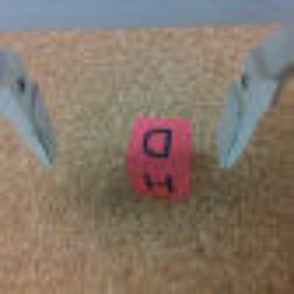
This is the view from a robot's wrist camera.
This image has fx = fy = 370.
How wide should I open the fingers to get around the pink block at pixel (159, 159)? 1.3 in
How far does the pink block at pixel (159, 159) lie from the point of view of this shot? 8.2 in
